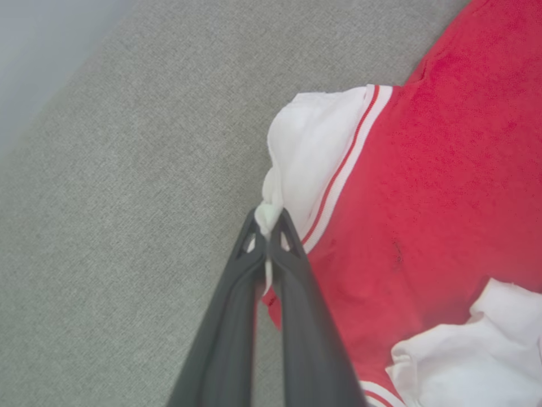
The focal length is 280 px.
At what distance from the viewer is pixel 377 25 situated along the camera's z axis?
0.668ft

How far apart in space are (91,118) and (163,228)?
11.6cm

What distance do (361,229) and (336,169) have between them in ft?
0.15

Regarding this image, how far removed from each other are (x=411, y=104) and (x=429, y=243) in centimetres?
9.7

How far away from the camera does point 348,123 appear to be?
0.603 ft

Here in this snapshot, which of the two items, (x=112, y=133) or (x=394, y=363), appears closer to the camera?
(x=394, y=363)

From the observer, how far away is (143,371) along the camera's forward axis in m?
0.20

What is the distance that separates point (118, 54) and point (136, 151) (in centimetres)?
9.3

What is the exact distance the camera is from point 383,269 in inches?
7.16

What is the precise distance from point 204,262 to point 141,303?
56 mm

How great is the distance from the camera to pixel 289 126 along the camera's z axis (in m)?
0.18

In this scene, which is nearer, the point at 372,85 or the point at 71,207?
the point at 372,85

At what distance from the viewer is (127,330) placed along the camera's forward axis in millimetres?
206

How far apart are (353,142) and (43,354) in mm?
283

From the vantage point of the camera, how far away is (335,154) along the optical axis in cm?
18.4

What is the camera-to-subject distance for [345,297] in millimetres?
184

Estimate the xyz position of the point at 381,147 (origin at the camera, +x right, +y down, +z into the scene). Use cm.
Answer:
(7.7, -3.9, 18.7)

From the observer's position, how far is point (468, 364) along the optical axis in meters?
0.17

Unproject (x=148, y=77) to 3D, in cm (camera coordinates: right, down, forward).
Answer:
(-10.0, -10.4, 22.5)

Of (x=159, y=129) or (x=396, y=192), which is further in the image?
(x=159, y=129)

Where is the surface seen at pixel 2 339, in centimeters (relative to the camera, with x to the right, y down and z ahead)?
(-21.6, 11.0, 22.0)
